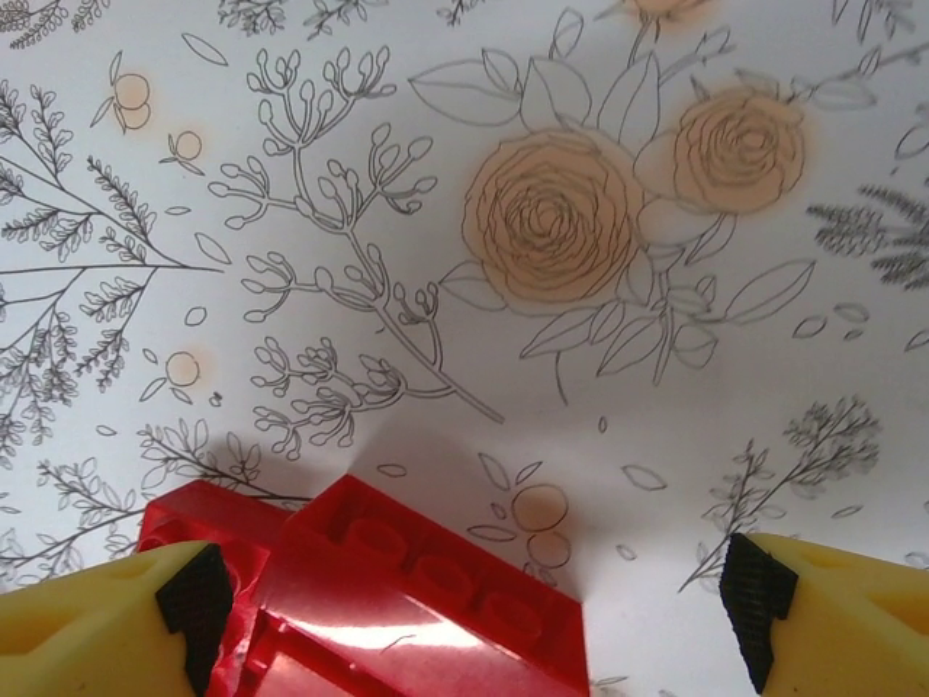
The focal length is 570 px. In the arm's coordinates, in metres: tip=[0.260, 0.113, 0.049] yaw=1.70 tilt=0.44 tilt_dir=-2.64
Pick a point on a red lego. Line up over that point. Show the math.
Red lego: at (369, 601)
Where the gripper would land: (501, 497)
Offset right in the picture ≈ -0.022 m
Offset up in the picture ≈ -0.012 m
Picture right, in the arm's axes = (cos(yaw), sin(yaw)) = (cos(1.70), sin(1.70)) = (-0.129, 0.992)
Picture up, in the arm's axes = (-sin(yaw), cos(yaw)) = (-0.992, -0.129)
Move = offset right × picture right + offset up × picture up = -0.022 × (-0.129, 0.992) + (-0.012) × (-0.992, -0.129) = (0.015, -0.020) m
New position = tip + move = (0.260, 0.113) + (0.015, -0.020) = (0.275, 0.093) m
Length of the move = √(0.015² + (-0.020)²) = 0.025 m
Lined up before moving (within 0.02 m)? 0.025 ≥ 0.02, so no
